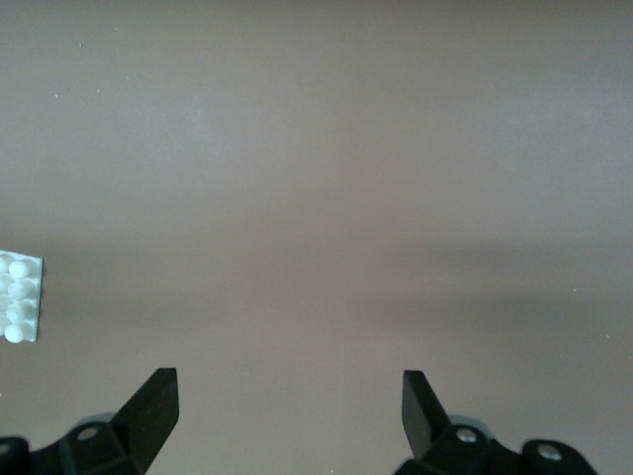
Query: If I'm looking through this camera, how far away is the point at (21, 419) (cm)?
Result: 58.6 cm
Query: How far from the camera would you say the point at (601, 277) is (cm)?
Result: 49.1 cm
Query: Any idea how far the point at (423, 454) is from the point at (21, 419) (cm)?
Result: 71.5 cm
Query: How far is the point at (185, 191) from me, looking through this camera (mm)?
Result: 509 mm
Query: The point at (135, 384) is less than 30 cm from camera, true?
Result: no
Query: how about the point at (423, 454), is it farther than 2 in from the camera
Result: yes
